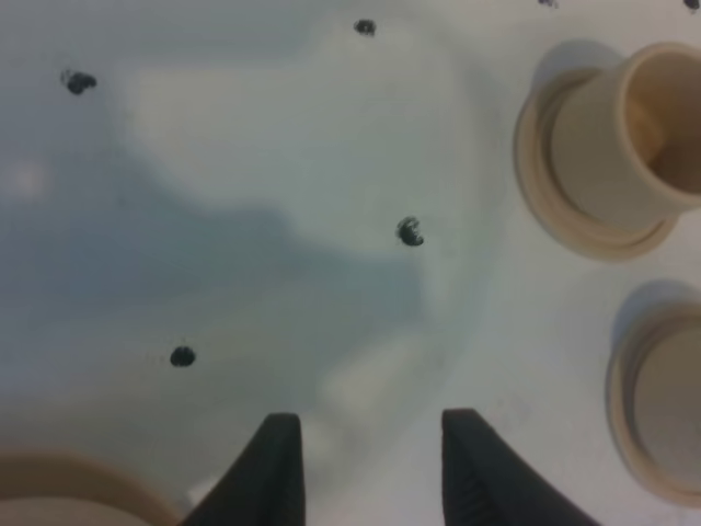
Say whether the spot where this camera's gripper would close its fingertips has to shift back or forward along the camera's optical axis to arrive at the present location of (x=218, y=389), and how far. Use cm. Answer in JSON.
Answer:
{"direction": "forward", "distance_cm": 6.4}

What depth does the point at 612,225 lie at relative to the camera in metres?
0.233

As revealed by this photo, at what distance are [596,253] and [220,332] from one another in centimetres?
13.6

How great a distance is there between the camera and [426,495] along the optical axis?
20.4 centimetres

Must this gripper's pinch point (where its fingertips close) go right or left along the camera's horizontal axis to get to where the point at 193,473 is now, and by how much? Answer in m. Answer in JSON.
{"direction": "left", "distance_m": 0.048}

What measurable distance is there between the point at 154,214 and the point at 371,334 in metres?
0.074

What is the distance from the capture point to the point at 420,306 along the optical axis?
0.704 ft

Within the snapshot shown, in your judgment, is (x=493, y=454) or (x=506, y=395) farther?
(x=506, y=395)

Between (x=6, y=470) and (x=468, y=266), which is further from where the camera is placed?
(x=468, y=266)

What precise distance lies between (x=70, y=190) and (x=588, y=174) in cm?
15.8

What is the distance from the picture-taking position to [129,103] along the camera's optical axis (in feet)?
0.635

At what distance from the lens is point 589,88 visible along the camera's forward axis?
0.224m

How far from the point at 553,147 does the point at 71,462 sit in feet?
0.585

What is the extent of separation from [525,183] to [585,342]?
6.0 cm

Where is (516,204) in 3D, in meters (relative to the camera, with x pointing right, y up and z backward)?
(0.056, 0.022, -0.234)

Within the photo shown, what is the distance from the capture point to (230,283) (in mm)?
195

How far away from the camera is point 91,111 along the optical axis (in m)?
0.189

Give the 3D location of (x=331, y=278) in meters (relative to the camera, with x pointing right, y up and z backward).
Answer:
(-0.008, -0.004, -0.206)

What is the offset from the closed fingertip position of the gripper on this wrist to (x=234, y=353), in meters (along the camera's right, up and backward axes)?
(-0.038, 0.005, -0.068)

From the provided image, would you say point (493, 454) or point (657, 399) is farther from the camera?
point (657, 399)

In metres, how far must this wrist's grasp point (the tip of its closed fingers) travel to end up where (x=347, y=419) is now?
0.078

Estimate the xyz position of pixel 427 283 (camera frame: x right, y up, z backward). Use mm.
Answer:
(23, -6, -217)

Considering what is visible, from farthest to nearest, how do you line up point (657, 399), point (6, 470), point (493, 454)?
point (657, 399) → point (6, 470) → point (493, 454)

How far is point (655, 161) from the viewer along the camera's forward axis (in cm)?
24.9

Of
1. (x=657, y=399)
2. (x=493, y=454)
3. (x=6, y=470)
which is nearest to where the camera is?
(x=493, y=454)

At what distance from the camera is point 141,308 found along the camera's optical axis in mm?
185

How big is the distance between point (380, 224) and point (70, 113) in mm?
96
